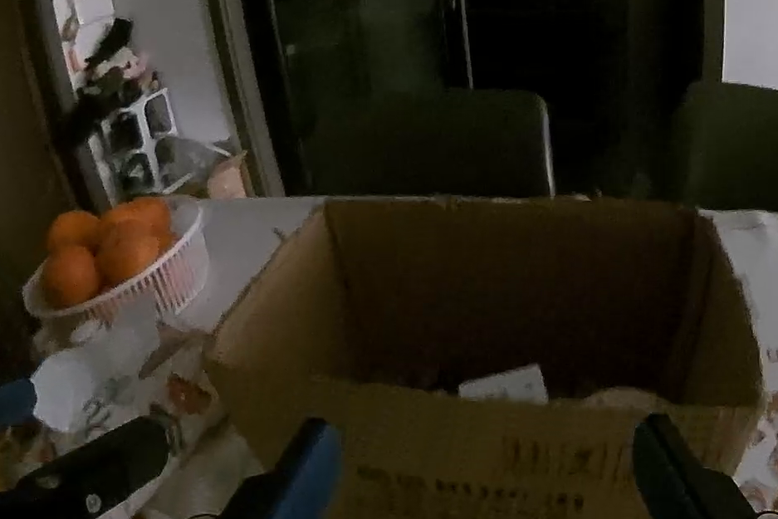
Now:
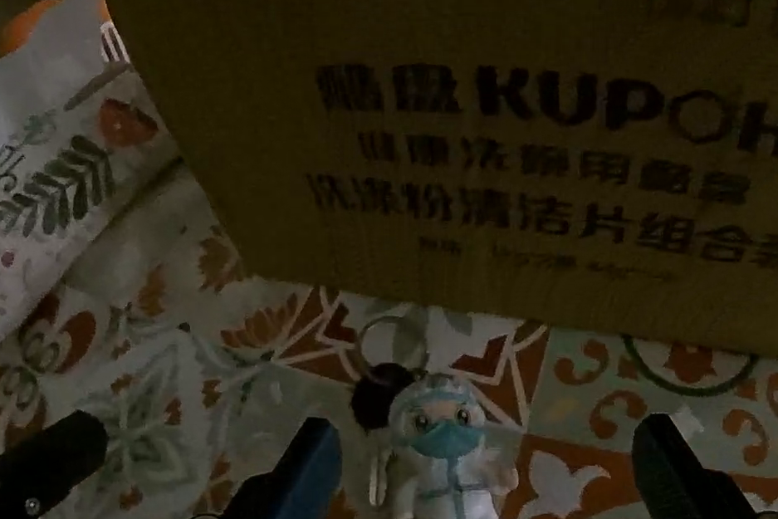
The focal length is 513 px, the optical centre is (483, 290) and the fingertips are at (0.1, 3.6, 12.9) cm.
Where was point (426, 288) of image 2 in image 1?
out of view
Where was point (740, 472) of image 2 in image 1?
out of view
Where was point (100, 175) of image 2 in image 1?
[174, 434]
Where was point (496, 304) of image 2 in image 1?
out of view
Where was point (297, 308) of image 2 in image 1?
out of view
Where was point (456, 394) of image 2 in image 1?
out of view
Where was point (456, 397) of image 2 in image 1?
out of view
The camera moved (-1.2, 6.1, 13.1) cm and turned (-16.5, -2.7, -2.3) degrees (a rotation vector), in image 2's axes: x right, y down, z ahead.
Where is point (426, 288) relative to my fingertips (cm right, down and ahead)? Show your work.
Same point in image 1: out of view, so can't triangulate
Depth by eye ≈ 16.7 cm
Right of the camera = (x - centre x) · depth / focal length = (426 - 483) · 16.7 / 513 = -1.9 cm
Down from the camera = (y - centre y) · depth / focal length = (288 - 290) · 16.7 / 513 = -0.1 cm
From the fingertips = (right, down, depth) - fingertips = (-1.9, -0.1, 16.7) - (0.1, 3.6, 12.9) = (-2.0, -3.7, 3.8) cm
Between the fingers? no
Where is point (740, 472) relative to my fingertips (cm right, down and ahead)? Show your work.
Same point in image 1: out of view, so can't triangulate
Depth by eye ≈ 12.9 cm
Right of the camera ≈ 7.4 cm
Down from the camera ≈ 5.3 cm
From the fingertips = (right, down, depth) - fingertips = (7.4, 5.3, 12.9) - (0.1, 3.6, 12.9) = (7.3, 1.7, 0.0) cm
Between the fingers? no
